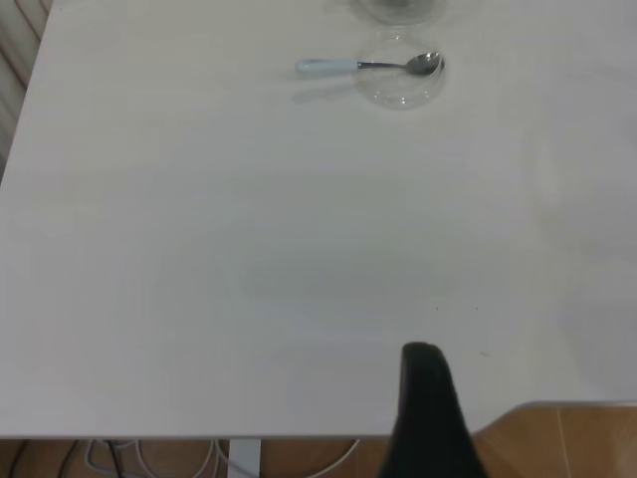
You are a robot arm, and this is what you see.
[request] Can you tell how far the spot at pixel (167, 345) is from the camera? A rough figure will do. Tell me briefly.
[reply] Roughly 0.47 m from the viewpoint.
[request] Can you tell how far the spot at pixel (414, 197) is from the camera? A rough figure will do. Tell me briefly.
[reply] Roughly 0.53 m from the viewpoint.
[request] Can you tell how far the spot at pixel (44, 313) is from the camera? A rough figure will do. Tell me briefly.
[reply] Roughly 0.49 m from the viewpoint.
[request] Can you tell how far the spot at pixel (622, 76) is from the camera? A rough figure will do. Tell me briefly.
[reply] Roughly 0.57 m from the viewpoint.
[request] Can you tell how far the spot at pixel (214, 55) is from the camera? A rough figure will do. Tell me briefly.
[reply] Roughly 0.60 m from the viewpoint.
